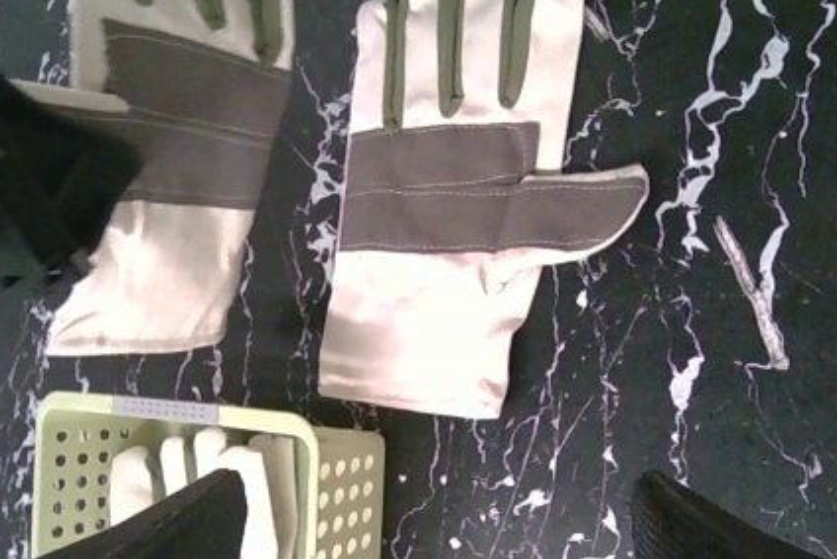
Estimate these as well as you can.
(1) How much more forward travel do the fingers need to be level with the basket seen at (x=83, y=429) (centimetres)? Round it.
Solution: 21 cm
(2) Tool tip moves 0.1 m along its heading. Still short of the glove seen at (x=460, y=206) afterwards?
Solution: Yep
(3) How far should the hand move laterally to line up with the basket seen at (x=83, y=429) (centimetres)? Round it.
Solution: Left 23 cm
